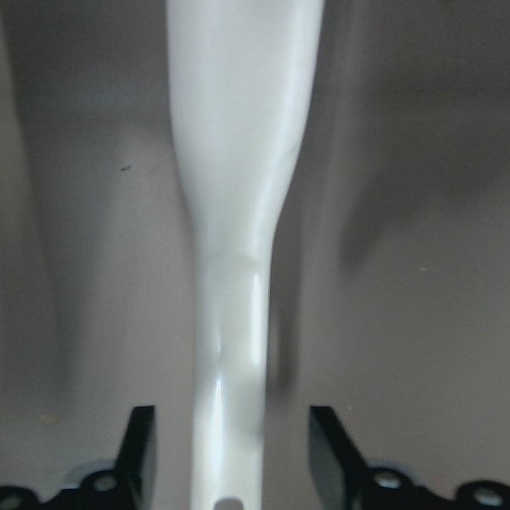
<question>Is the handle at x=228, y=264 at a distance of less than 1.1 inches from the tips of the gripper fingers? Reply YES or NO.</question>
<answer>NO.</answer>
